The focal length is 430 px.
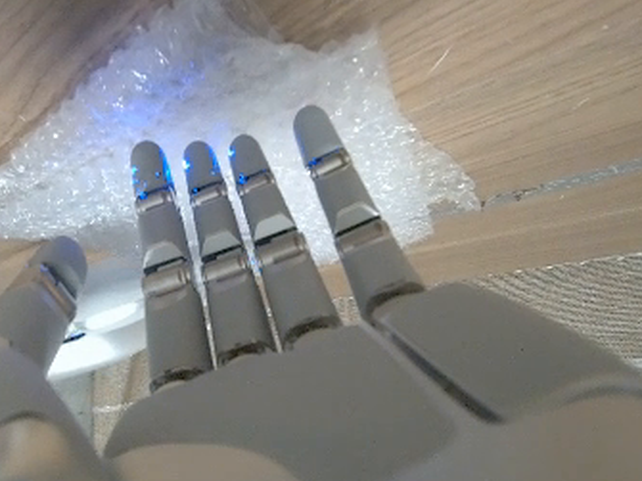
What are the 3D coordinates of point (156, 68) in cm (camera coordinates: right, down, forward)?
(-6.3, -6.1, 15.4)

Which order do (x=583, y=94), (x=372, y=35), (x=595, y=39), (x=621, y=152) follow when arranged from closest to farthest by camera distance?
(x=372, y=35), (x=595, y=39), (x=583, y=94), (x=621, y=152)

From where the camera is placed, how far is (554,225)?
1.431ft

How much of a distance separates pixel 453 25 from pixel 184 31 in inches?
3.92

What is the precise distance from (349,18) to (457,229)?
10.87 inches

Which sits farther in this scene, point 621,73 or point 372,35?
point 621,73

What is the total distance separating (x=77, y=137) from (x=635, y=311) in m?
0.584

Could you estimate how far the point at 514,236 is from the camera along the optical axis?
0.453m

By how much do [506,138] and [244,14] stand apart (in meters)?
0.175

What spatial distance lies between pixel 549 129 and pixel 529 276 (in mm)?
369

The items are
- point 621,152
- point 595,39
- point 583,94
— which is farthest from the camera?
point 621,152

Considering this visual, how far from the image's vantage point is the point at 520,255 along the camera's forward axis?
0.526 metres

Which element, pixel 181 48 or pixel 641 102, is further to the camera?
pixel 641 102

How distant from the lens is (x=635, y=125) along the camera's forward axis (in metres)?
0.279

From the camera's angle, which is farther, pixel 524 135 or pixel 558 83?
pixel 524 135

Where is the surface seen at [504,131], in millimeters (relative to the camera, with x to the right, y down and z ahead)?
(91, -52, 263)

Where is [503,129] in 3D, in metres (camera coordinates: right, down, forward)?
(0.089, -0.053, 0.261)

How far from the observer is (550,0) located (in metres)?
0.179

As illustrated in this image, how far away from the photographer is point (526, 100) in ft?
0.778

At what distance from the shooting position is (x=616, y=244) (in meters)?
0.511

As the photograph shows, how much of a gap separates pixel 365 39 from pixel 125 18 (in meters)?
0.090

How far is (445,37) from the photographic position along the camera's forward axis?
0.184m

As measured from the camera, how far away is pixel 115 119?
6.79 inches
